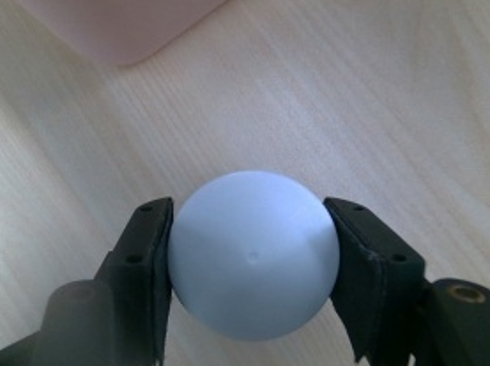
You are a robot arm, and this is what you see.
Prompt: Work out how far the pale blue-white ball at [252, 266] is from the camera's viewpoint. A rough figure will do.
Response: ~0.08 metres

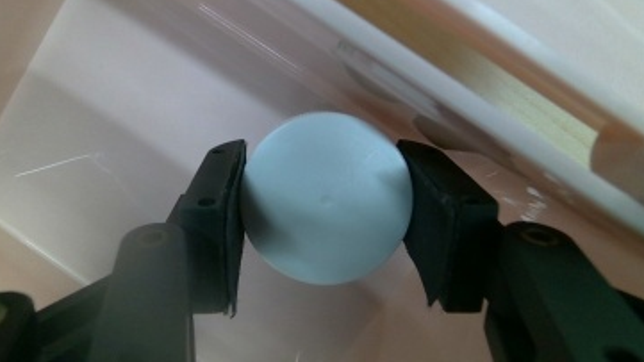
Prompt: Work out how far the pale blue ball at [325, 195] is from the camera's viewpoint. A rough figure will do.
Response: ~0.09 metres

